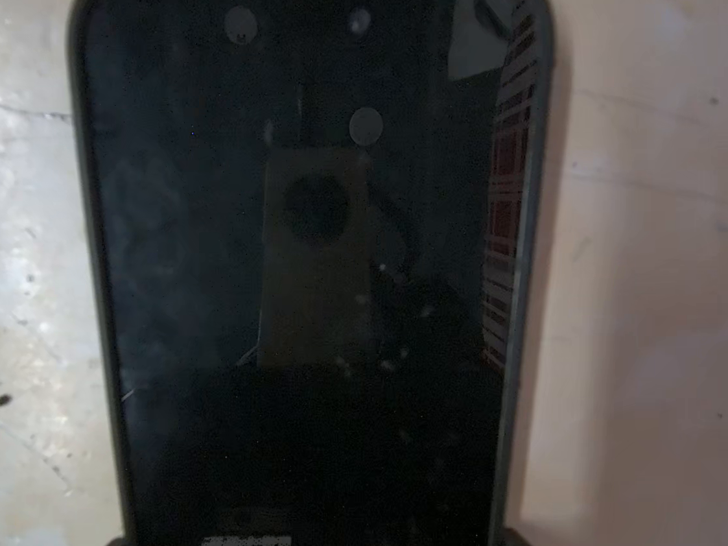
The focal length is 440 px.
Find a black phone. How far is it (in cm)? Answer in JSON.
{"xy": [309, 96], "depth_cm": 7.3}
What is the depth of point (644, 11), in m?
0.07
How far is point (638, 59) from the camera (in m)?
0.08
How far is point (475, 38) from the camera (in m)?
0.07
